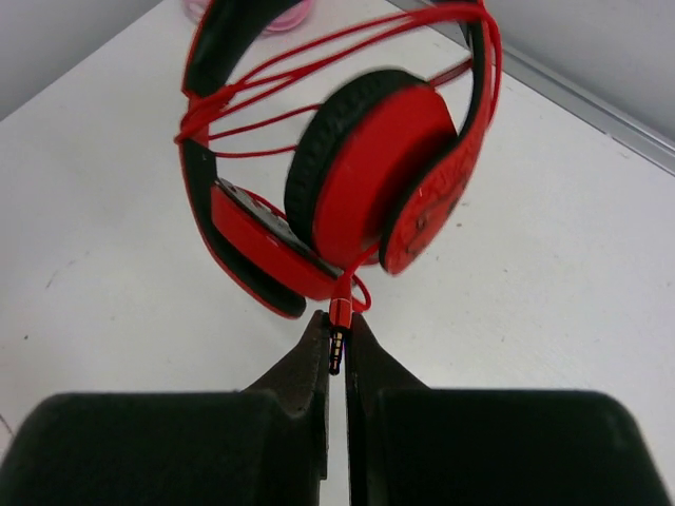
The distance between the lens and point (27, 283) is 48.6 centimetres.
Measured from the camera, the farther of point (36, 38) and point (112, 388) is point (36, 38).
Taking depth into account, point (504, 216) and point (36, 38) are 69.4 centimetres apart.
The range from the camera to point (518, 349) is 40.6 centimetres.
